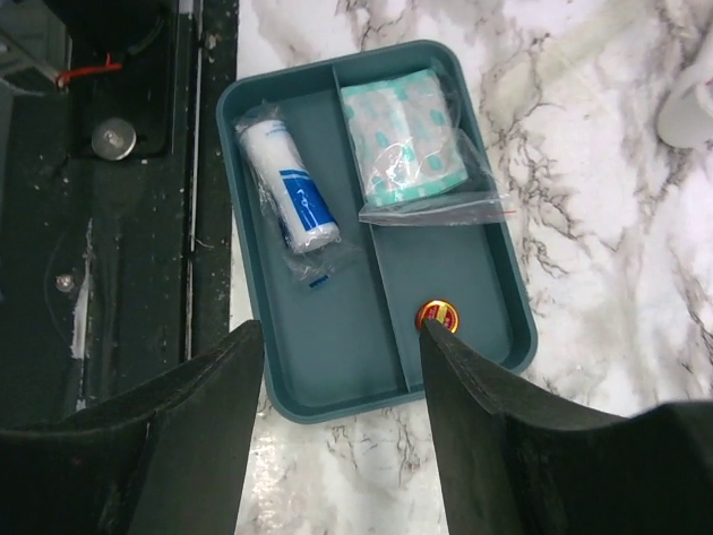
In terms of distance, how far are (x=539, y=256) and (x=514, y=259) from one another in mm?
39

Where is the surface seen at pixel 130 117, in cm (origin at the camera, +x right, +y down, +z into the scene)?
(-15.6, -10.4, 30.6)

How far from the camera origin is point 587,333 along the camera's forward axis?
10.91 inches

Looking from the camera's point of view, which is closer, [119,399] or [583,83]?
[119,399]

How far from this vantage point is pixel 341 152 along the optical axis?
299 millimetres

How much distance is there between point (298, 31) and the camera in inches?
12.47

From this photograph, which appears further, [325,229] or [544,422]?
[325,229]

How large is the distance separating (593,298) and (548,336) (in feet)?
0.13

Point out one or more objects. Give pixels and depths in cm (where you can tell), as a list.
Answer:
- tray (333, 337): 28.0 cm
- cap (437, 317)
- roll (290, 200): 26.3 cm

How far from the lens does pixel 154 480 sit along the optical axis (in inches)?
2.69

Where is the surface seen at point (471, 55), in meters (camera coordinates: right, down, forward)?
(0.081, -0.148, 0.310)

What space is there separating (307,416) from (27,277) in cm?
20.9

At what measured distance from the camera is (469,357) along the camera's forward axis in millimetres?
104

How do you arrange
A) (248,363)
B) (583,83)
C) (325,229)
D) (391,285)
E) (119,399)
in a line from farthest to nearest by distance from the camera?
(583,83), (391,285), (325,229), (248,363), (119,399)

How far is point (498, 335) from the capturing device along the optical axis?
0.28 meters

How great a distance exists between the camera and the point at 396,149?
28.9 centimetres

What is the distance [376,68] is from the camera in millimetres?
294

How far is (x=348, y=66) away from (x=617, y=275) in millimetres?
220
